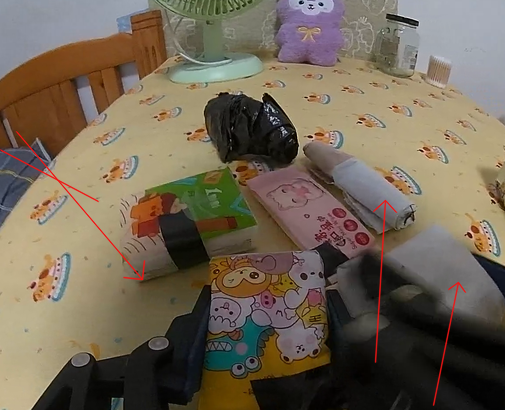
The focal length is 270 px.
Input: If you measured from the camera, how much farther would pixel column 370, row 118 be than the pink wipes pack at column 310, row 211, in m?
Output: Roughly 0.130m.
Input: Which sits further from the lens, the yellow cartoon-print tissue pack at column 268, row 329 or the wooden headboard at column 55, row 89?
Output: The wooden headboard.
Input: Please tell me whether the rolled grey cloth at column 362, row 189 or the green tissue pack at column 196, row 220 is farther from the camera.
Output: The rolled grey cloth.
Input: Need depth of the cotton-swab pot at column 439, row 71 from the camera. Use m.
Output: Roughly 0.441m.
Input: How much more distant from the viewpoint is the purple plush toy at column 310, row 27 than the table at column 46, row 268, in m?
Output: Roughly 0.299m.
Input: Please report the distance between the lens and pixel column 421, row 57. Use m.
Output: Roughly 0.522m.
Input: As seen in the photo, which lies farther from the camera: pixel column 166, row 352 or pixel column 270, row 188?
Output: Pixel column 270, row 188.
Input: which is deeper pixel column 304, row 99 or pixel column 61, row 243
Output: Pixel column 304, row 99.
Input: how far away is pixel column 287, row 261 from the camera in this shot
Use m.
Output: Roughly 0.114m.
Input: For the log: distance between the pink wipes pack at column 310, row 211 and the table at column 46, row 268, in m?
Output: Roughly 0.179m.
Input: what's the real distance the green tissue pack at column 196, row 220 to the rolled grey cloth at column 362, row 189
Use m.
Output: Roughly 0.107m.
